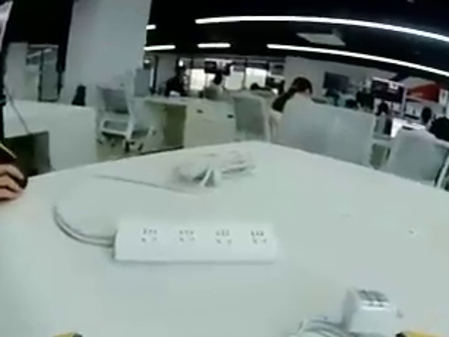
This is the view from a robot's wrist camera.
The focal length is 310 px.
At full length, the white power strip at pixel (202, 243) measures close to 7.8 in.
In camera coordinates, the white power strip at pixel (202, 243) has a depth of 14.3 in.
